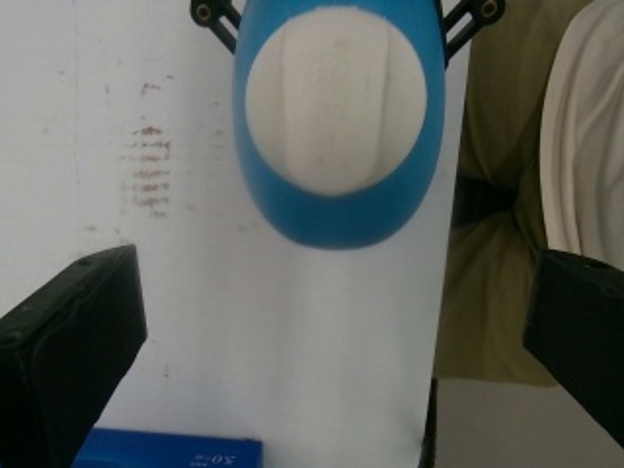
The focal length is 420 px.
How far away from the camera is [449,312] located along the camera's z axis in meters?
0.442

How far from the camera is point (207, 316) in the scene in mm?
346

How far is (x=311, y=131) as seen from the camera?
0.265ft

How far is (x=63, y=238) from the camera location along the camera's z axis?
0.339 metres

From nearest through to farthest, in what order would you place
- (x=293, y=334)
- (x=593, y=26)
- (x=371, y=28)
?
(x=371, y=28) < (x=293, y=334) < (x=593, y=26)

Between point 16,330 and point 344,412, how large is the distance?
33.1cm

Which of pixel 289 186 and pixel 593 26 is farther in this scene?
pixel 593 26

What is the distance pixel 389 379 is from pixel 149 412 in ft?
0.680

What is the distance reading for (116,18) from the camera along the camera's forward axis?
0.315 meters

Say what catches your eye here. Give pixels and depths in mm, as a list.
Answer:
- cap (336, 108): 80 mm

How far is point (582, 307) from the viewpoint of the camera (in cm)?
7.9

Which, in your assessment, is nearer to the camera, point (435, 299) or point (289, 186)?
point (289, 186)

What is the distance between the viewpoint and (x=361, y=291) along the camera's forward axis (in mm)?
340

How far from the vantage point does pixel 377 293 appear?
34.0 cm

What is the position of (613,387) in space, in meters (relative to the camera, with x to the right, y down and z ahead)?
(0.050, 0.026, 0.073)

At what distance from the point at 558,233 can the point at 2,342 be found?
42.4 cm

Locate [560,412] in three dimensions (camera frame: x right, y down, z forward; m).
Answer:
(0.550, 0.396, 0.959)
